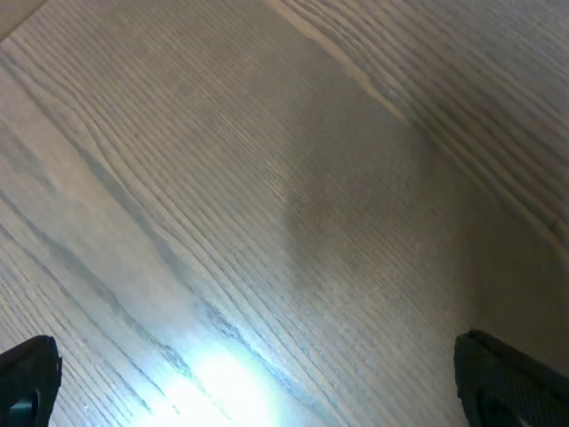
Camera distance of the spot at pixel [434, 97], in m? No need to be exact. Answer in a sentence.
It's about 0.29 m away.
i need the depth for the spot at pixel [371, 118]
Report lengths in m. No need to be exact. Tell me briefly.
Maybe 0.28 m.
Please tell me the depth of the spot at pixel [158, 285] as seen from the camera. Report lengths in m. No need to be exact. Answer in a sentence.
It's roughly 0.27 m from the lens.
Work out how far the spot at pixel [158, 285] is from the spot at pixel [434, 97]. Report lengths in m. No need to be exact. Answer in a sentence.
It's about 0.24 m.
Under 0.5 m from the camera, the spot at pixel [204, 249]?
Yes.
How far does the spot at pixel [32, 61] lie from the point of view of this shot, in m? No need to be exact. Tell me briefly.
Looks like 0.30 m.
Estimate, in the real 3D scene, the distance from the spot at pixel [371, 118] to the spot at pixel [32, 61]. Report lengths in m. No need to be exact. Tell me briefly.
Close to 0.28 m.
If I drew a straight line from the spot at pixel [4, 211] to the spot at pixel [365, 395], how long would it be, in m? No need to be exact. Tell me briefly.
Around 0.30 m, point to point.
